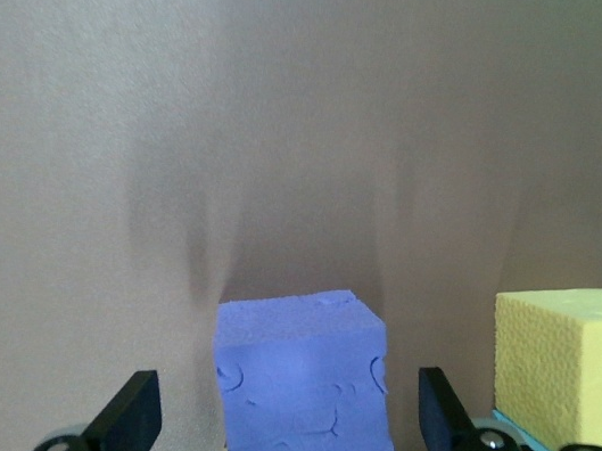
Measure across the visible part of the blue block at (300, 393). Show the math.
True size ≈ 5.1 cm
Opposite edges: (222, 399), (383, 387)
Apparent size = sqrt((383 - 222)^2 + (399 - 387)^2) = 161 px
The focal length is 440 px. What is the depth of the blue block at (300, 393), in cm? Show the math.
Distance = focal length * true size / apparent size = 440 * 5.1 / 161 = 13.9 cm
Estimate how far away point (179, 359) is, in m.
0.193
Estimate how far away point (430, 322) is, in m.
0.217
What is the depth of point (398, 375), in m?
0.215
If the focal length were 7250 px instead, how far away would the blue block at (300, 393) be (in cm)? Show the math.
Distance = focal length * true size / apparent size = 7250 * 5.1 / 161 = 229.7 cm
